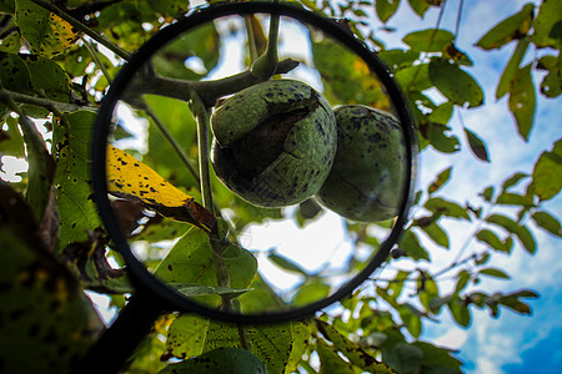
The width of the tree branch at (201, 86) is 0.4 in.
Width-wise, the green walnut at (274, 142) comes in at 1.8 in.
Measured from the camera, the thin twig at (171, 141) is 11.2 in away.
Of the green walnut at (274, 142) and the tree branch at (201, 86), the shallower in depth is the green walnut.
